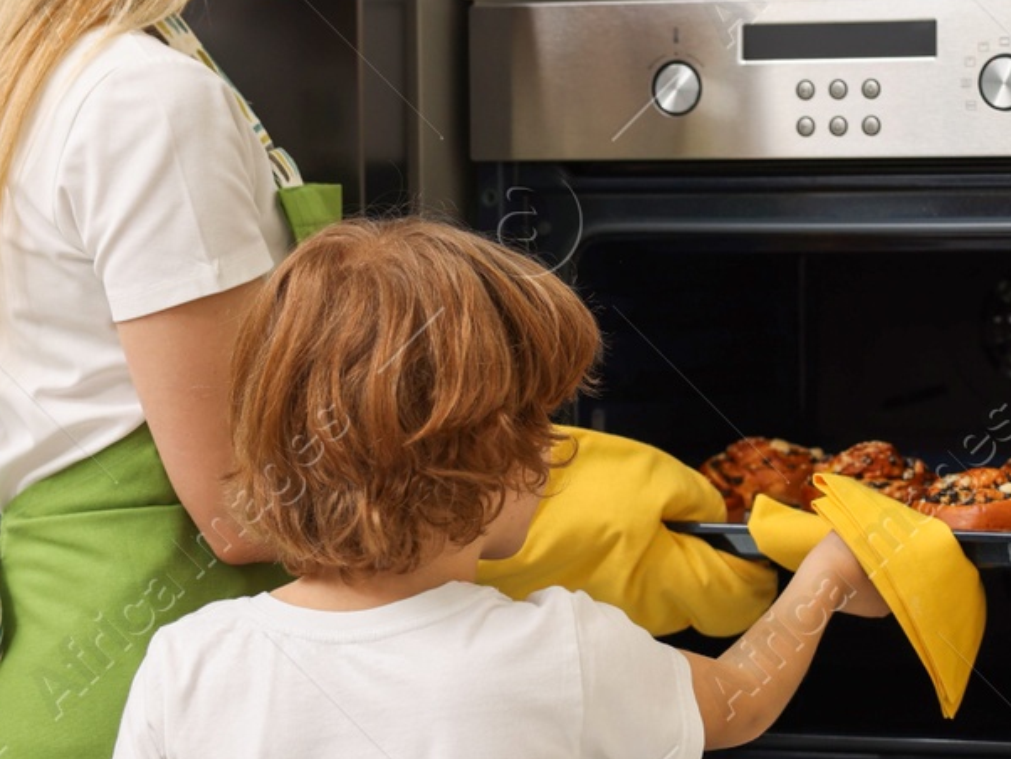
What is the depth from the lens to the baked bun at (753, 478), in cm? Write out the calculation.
Opposite edges: (706, 477), (822, 455)
Physical span across the line of sight ≈ 8.7 cm
Apparent span = √((822 - 706)² + (477 - 455)²) = 118 px
Focal length ≈ 6590 px
Depth = focal length · physical span / apparent span = 6590 · 8.7 / 118 = 485.9 cm
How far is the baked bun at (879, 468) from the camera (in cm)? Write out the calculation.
Opposite edges: (829, 457), (924, 494)
Physical span across the line of sight ≈ 7.4 cm
Apparent span = √((924 - 829)² + (494 - 457)²) = 102 px
Depth = focal length · physical span / apparent span = 6590 · 7.4 / 102 = 478.1 cm
